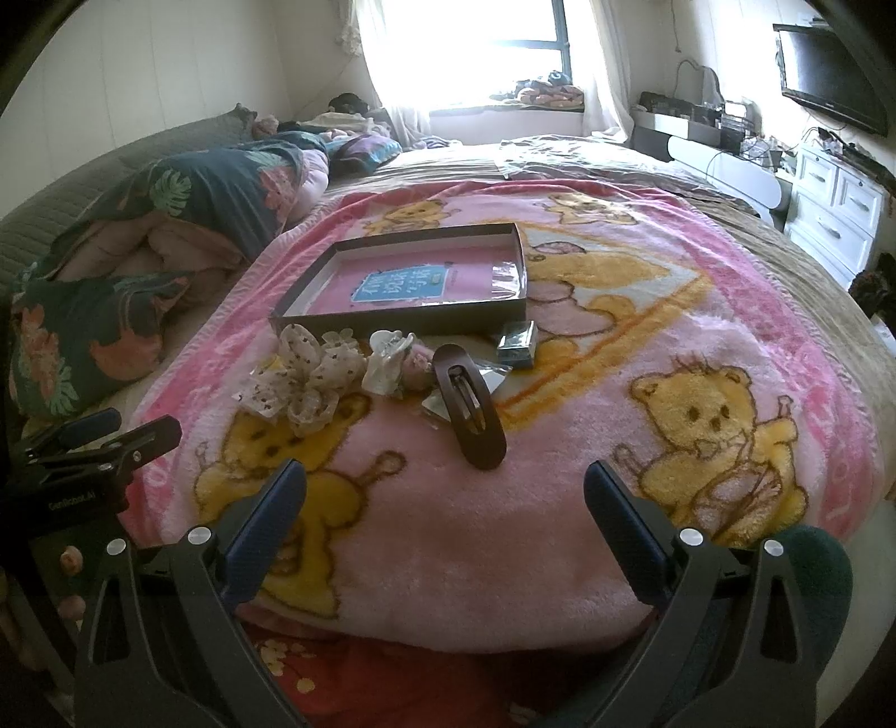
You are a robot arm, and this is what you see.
Input: If a person carried the box at (x=443, y=279) to the brown oval hair clip, would they be moving it farther from the camera or closer to the camera?
Output: closer
Input: Quick check: is the brown oval hair clip narrow enough for fingers that open to 2 cm? Answer yes or no.
Output: no
